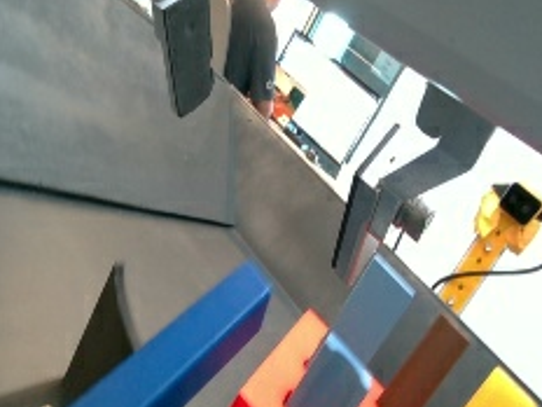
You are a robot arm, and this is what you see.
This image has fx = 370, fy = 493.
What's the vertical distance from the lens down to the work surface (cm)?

18.5

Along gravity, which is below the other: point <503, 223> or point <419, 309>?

point <419, 309>

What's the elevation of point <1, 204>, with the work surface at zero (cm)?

0.0

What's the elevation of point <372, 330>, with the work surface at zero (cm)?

10.5

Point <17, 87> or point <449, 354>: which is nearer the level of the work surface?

point <17, 87>

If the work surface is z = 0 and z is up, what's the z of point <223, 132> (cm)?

8.3

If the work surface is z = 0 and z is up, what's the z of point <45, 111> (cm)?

4.8

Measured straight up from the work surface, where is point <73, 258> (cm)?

0.0

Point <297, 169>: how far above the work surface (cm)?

11.8

